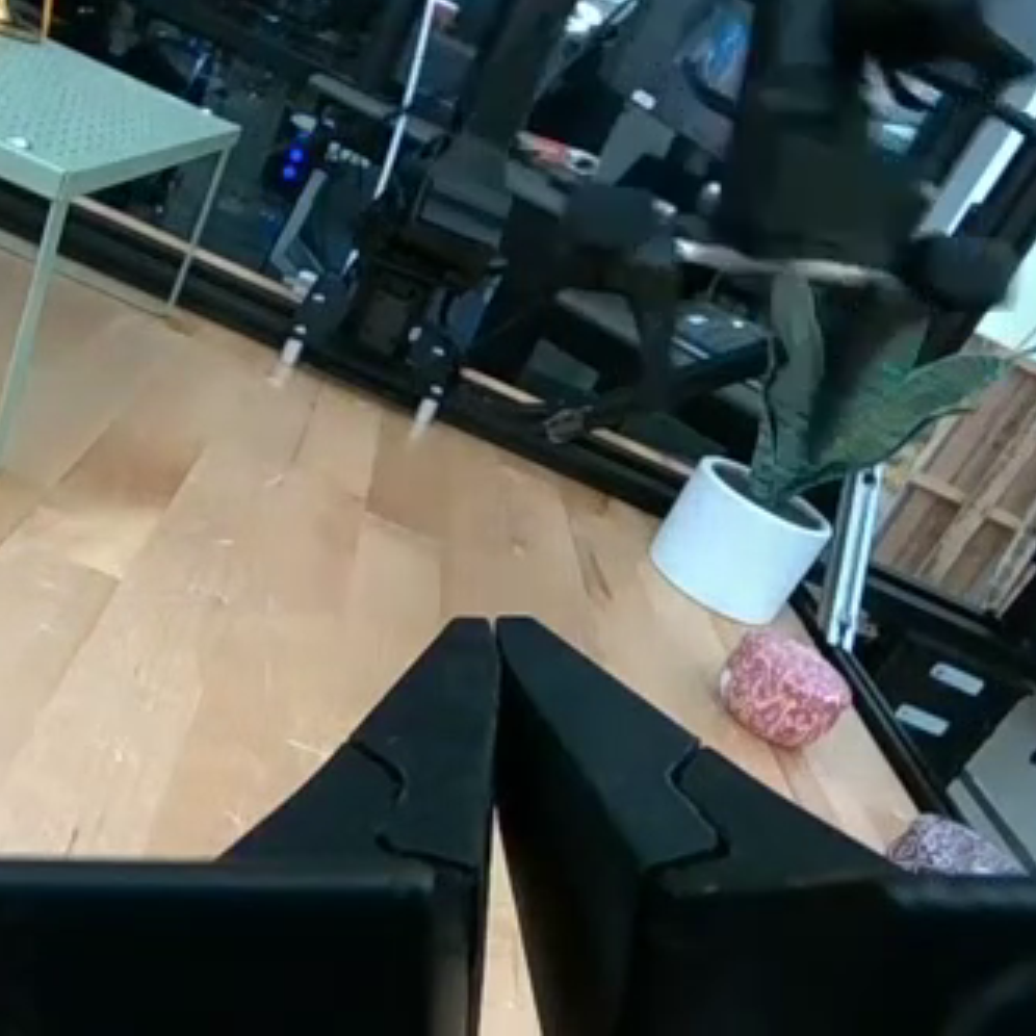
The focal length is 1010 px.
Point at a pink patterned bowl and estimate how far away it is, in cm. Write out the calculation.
Location: (781, 691)
Endpoints: (735, 653), (828, 727)
Size in pixels = √((828 − 735)² + (727 − 653)²) = 119 px
Actual size ≈ 5.8 cm
Depth = focal length × actual size / size in pixels = 1010 × 5.8 / 119 = 49.2 cm
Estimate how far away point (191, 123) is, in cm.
59.9
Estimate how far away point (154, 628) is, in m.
0.387
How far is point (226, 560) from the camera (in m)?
0.454
